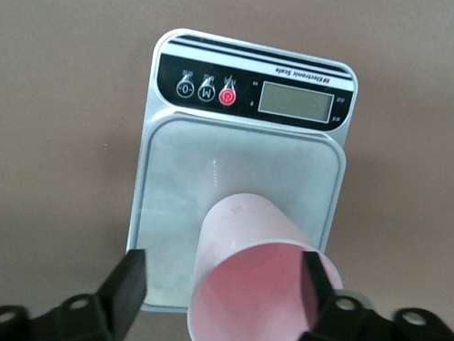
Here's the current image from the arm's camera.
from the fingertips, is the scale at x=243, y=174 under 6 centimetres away Nope.
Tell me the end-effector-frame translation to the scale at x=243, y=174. 0.9 centimetres right, 2.6 centimetres up and 8.2 centimetres forward.
